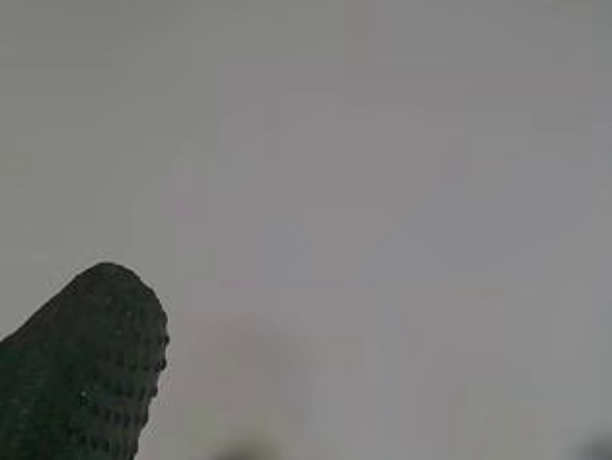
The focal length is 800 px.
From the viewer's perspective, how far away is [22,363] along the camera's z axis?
0.076m

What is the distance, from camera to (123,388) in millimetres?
87

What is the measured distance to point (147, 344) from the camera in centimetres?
9.6

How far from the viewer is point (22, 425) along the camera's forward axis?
0.067 meters

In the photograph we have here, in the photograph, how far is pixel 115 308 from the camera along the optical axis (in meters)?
0.089

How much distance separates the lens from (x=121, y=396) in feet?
0.284

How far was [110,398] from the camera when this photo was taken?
8.3 centimetres

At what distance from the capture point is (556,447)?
0.566 feet
